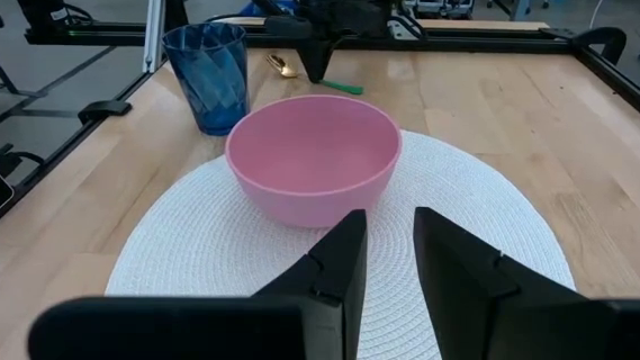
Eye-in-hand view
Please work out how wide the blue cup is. 0.073 m
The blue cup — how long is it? 0.131 m
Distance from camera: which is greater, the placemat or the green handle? The green handle
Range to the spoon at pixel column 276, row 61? 0.619 m
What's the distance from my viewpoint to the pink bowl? 0.387 m
